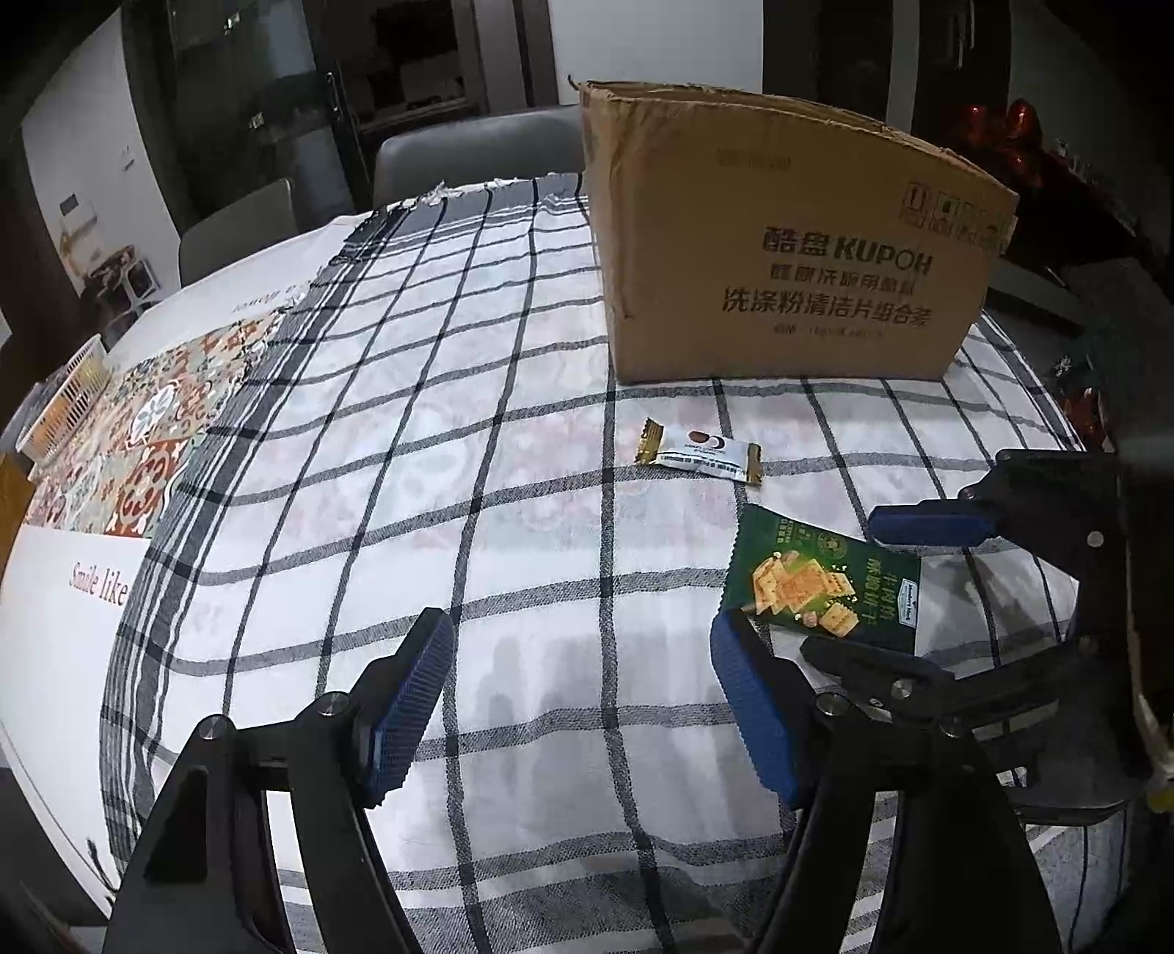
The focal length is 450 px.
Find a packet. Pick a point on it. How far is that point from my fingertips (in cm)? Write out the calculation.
Where the fingertips would meet: at (581, 616), depth: about 13.1 cm
Packet: at (715, 455), depth: about 19.6 cm
Ahead = object depth - fingertip depth = 19.6 - 13.1 = 6.5 cm
Right of the fingertips: about 6.0 cm
Down from the fingertips: about -5.5 cm
Straight-line distance = sqrt(ahead^2 + right^2 + down^2) = sqrt(6.5^2 + 6.0^2 + (-5.5)^2) = 10.4 cm
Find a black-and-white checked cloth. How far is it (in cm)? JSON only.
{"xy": [430, 439], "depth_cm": 22.9}
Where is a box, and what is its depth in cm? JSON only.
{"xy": [768, 236], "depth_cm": 16.1}
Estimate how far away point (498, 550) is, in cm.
18.8
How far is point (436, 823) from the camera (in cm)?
12.4
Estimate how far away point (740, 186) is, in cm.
14.2
